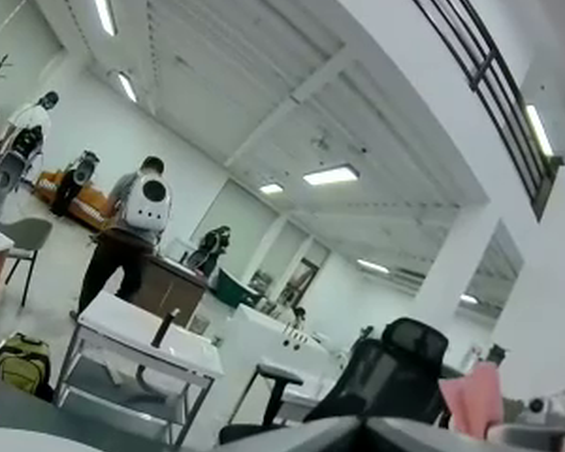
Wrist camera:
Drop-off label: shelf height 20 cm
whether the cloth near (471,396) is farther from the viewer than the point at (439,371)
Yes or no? no
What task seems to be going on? People wearing packs on their backs seem to be working around tables, but the exact task isn't clear.
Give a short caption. A tilted view of a bright white workspace with people, desks and office chairs.
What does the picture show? A large white room seen at a slant, with people standing near tables, one wearing a white backpack-like unit, a black mesh office chair, and a pink item at the lower right.
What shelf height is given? 20 cm
